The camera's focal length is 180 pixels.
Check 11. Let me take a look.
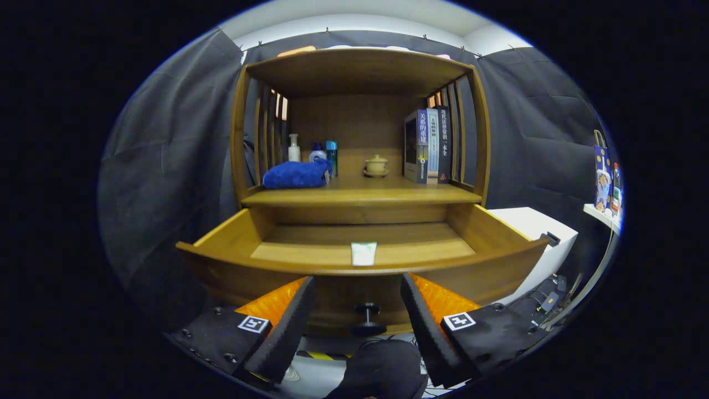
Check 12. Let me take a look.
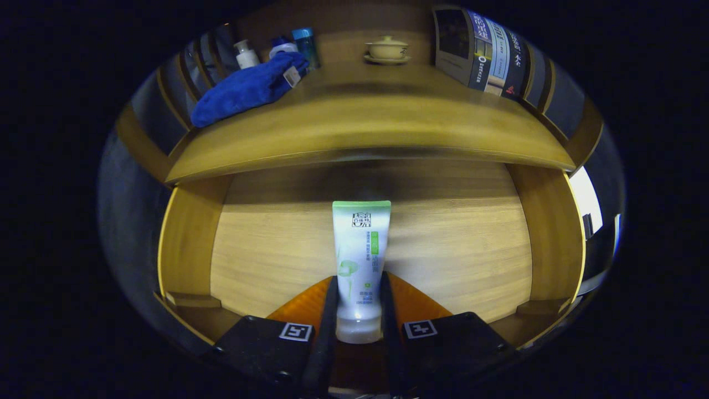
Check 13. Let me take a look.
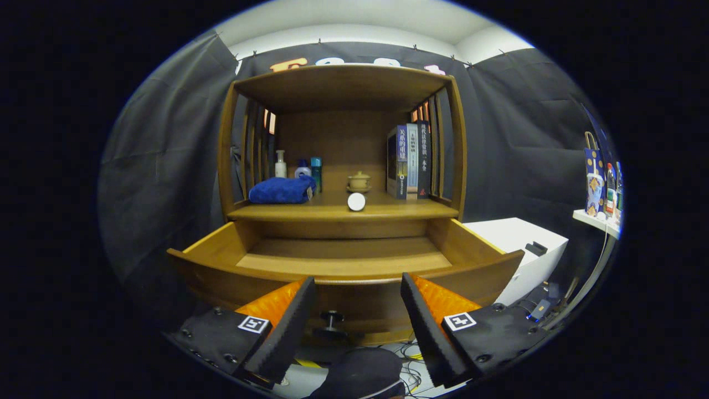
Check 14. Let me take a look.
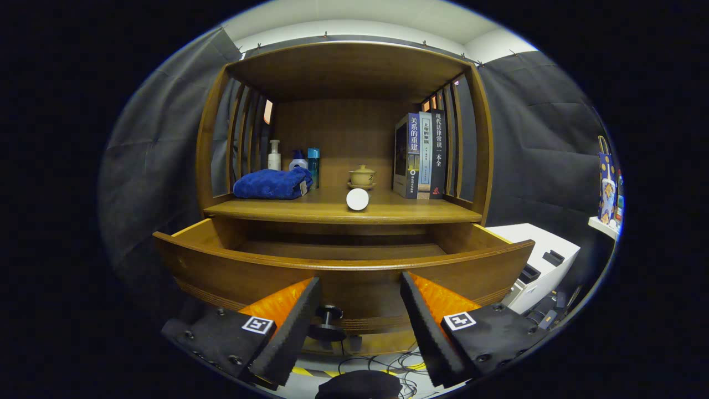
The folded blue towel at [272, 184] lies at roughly 37.4 centimeters from the camera.
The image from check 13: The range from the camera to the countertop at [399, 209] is 40.7 centimeters.
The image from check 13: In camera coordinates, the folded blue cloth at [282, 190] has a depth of 46.0 centimeters.
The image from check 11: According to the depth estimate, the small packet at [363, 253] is 36.4 centimeters from the camera.
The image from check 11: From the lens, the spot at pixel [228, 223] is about 27.9 centimeters away.
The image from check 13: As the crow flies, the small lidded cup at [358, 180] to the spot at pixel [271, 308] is 56.4 centimeters.
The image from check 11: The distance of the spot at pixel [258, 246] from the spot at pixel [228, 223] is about 13.0 centimeters.
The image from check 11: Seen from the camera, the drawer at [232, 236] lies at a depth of 28.9 centimeters.
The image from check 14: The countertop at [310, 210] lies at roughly 30.7 centimeters from the camera.
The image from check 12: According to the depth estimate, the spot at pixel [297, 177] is 26.8 centimeters from the camera.
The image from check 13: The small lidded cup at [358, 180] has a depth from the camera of 61.8 centimeters.
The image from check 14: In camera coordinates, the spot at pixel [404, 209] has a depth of 33.2 centimeters.
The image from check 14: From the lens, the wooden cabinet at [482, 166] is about 27.8 centimeters away.
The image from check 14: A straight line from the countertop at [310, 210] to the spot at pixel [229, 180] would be 25.7 centimeters long.
